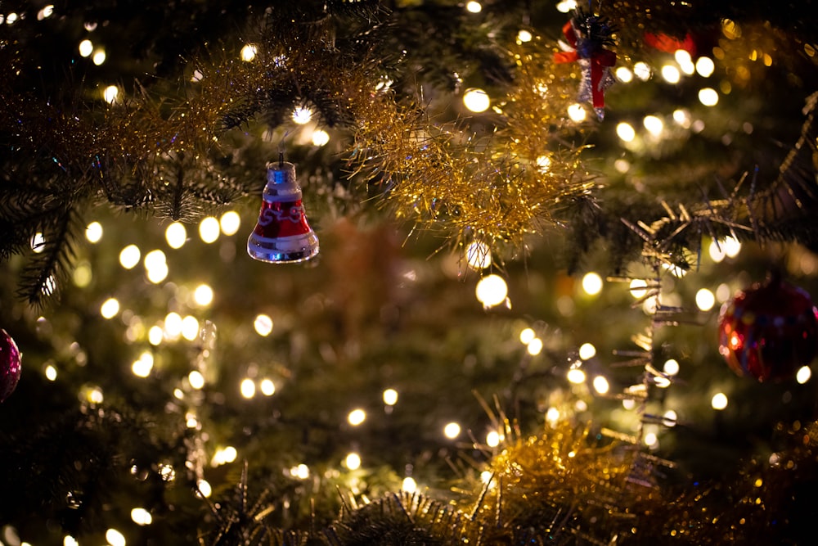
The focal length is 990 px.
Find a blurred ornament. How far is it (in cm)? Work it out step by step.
Location: (590, 56)
Edge pixels: (582, 9), (600, 120)
Apparent size = √((600 - 582)² + (120 - 9)²) = 112 px
True size ≈ 7.5 cm
Distance from the camera = focal length × true size / apparent size = 990 × 7.5 / 112 = 66.3 cm
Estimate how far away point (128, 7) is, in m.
0.713
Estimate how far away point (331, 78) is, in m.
0.638
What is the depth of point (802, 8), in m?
0.630
